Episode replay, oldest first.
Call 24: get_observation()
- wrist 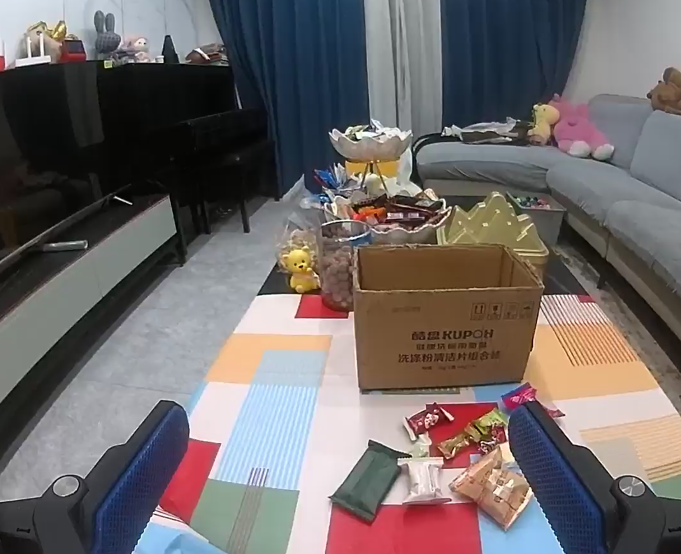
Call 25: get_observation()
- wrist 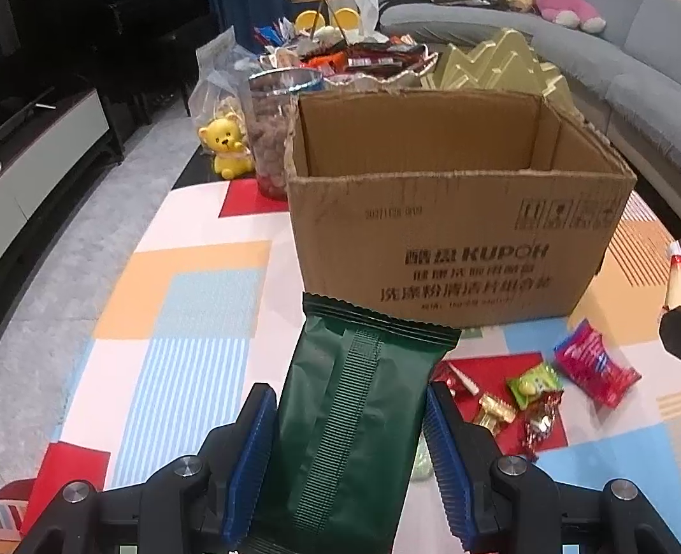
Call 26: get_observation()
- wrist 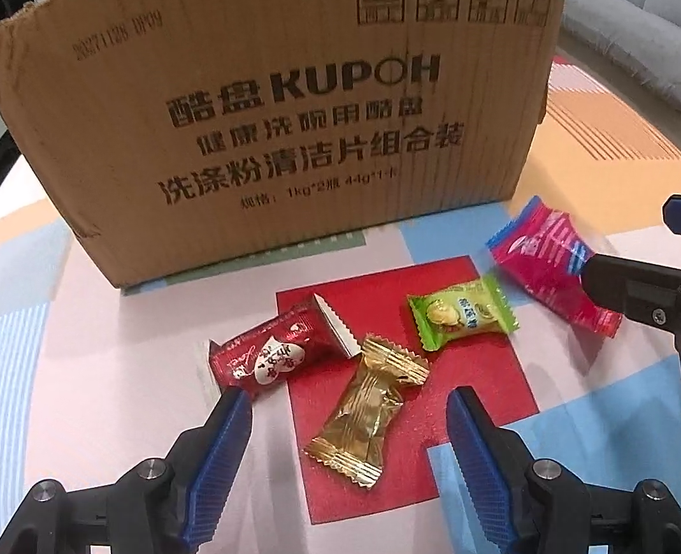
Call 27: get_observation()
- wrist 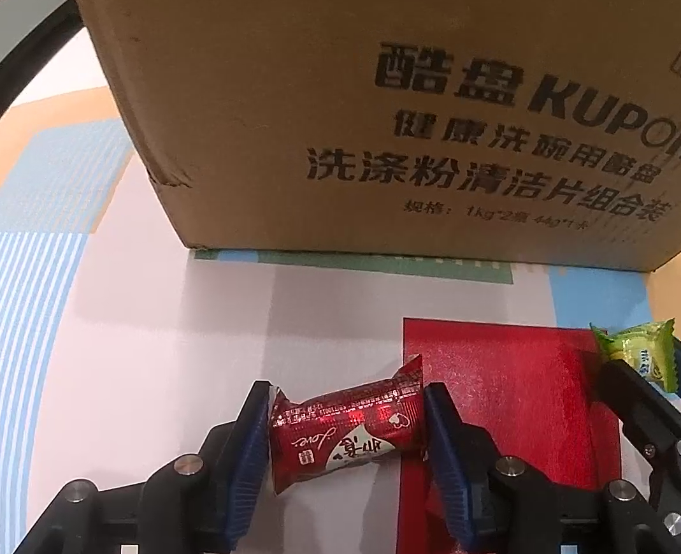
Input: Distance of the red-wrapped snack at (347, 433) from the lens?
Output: In this image, the depth of the red-wrapped snack at (347, 433) is roughly 4.0 inches.
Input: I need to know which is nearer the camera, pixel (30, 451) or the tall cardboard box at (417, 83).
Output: Looking at pixel (30, 451) and the tall cardboard box at (417, 83), the camera sits closer to the tall cardboard box at (417, 83).
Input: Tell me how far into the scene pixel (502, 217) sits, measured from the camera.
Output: Pixel (502, 217) appears at a camera distance of 4.9 inches.
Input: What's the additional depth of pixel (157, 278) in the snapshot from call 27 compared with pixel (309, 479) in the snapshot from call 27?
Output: The front-to-back separation from pixel (309, 479) in the snapshot from call 27 back to pixel (157, 278) in the snapshot from call 27 is 1.3 inches.
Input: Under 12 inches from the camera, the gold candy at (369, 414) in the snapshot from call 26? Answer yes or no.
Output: yes
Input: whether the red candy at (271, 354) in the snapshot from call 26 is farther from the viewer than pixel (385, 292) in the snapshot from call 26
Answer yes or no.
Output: no
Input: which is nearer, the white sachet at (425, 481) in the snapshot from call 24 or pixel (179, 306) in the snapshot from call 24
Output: Of the white sachet at (425, 481) in the snapshot from call 24 and pixel (179, 306) in the snapshot from call 24, the lower depth value goes to the white sachet at (425, 481) in the snapshot from call 24.
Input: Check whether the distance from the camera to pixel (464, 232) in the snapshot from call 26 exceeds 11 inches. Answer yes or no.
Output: no
